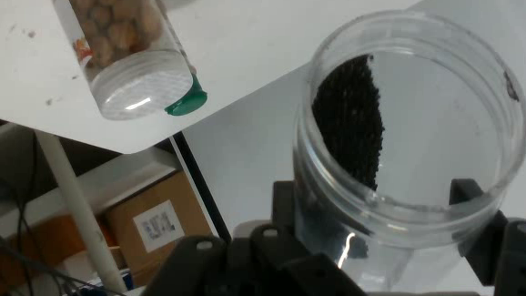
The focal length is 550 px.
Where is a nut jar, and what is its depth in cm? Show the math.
Location: (114, 30)
Opposite edges: (68, 39), (153, 1)
Apparent size = √((153 − 68)² + (39 − 1)²) = 93 px
Real size ≈ 6.1 cm
Distance from the camera = focal length × real size / apparent size = 550 × 6.1 / 93 = 36.1 cm
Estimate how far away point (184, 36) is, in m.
0.582
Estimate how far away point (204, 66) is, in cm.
67.4
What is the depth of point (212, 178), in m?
1.121
